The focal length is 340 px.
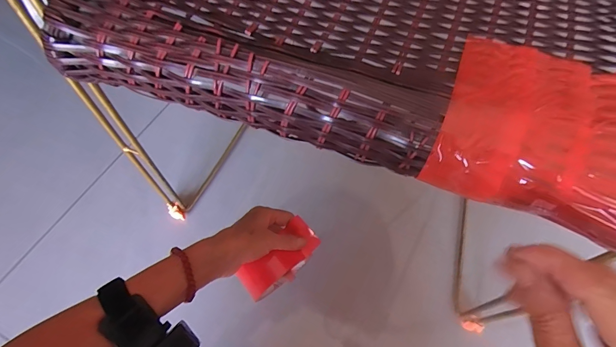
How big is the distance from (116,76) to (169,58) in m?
0.053

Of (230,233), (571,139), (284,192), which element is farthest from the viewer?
(284,192)

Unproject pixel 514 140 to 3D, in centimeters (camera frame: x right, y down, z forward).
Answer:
(11.7, -1.9, 19.3)

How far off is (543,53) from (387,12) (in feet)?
0.350

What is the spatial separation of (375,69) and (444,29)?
0.065 m

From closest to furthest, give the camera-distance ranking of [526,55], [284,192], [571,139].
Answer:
[571,139] < [526,55] < [284,192]

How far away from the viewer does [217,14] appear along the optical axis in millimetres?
240

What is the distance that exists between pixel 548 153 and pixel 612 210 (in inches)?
1.70

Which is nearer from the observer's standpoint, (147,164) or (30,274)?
(147,164)

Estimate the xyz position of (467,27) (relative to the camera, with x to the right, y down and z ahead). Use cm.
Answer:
(11.1, -10.2, 23.6)

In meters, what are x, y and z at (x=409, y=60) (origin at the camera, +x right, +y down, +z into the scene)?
(0.067, -0.074, 0.222)

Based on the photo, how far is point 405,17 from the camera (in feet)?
0.788

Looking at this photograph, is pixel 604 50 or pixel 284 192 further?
pixel 284 192

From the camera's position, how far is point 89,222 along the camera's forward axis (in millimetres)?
617

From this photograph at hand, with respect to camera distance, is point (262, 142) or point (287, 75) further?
point (262, 142)

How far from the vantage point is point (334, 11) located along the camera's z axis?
9.58 inches

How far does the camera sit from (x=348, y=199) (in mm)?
885

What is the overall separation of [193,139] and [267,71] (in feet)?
1.821

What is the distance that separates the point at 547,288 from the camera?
0.163m

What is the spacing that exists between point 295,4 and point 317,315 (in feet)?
3.193

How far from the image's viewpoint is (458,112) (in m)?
0.199

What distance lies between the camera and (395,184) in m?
0.857

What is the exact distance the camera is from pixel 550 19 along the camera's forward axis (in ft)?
0.781
